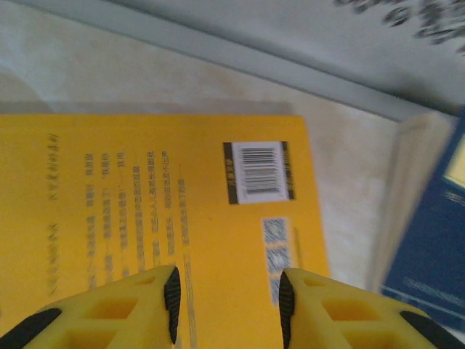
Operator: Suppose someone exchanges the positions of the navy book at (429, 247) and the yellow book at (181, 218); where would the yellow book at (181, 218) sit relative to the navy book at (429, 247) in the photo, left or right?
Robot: Right
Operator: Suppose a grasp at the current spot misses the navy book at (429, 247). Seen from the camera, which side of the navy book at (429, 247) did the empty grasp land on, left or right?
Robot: Left
